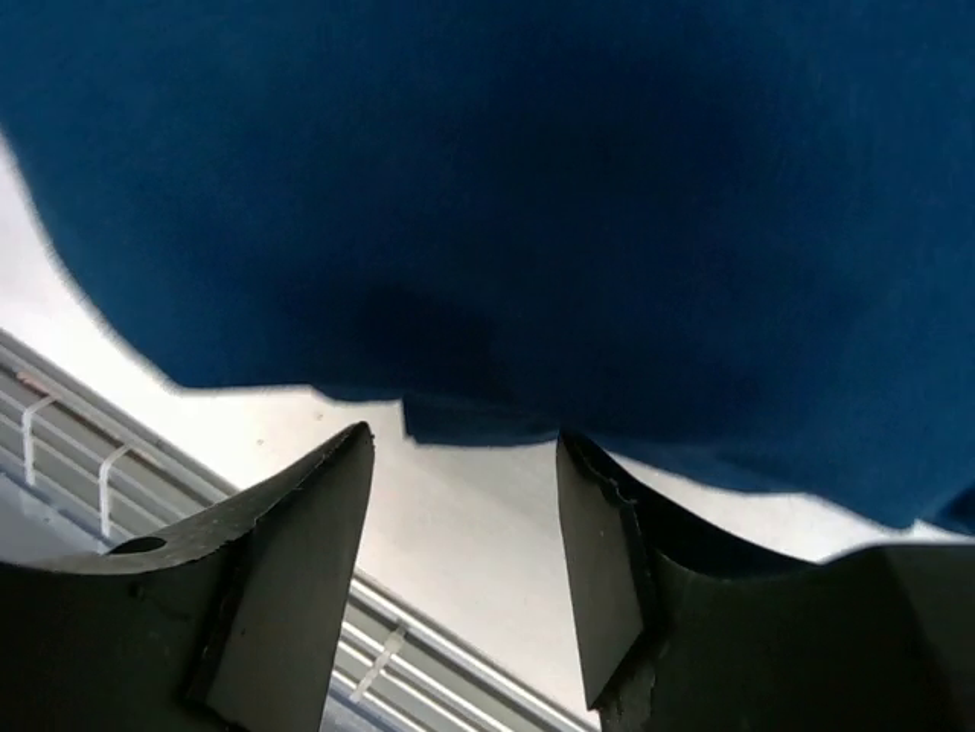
Prompt: left/right distance from the fingertips to the navy cloth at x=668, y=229
Response: 1.1 inches to the right or so.

